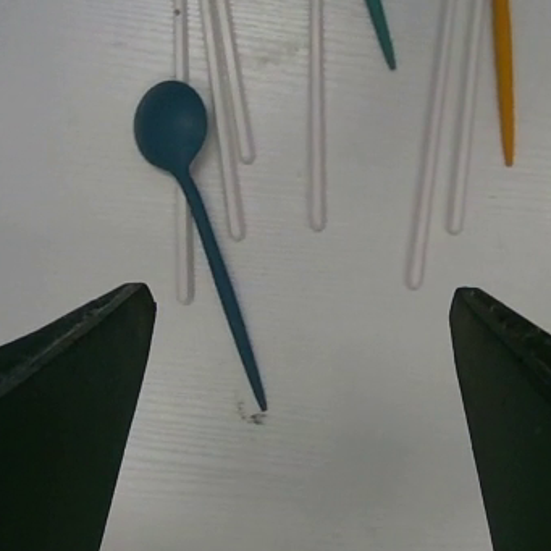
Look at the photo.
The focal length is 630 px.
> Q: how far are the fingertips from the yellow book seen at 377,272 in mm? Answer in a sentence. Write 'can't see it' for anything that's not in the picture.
can't see it
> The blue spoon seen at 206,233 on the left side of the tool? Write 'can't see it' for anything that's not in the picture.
yes
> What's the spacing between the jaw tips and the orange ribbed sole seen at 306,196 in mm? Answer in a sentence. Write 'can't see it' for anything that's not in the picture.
can't see it
